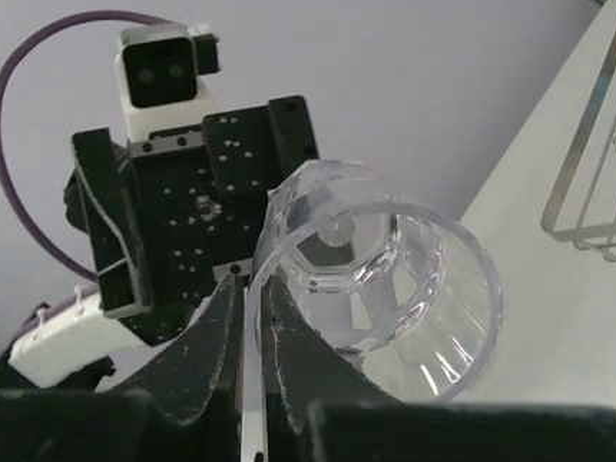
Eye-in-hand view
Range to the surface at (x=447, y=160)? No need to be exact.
912 millimetres

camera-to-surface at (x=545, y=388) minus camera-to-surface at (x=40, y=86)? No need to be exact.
-247 millimetres

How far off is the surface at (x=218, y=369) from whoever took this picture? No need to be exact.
84 millimetres

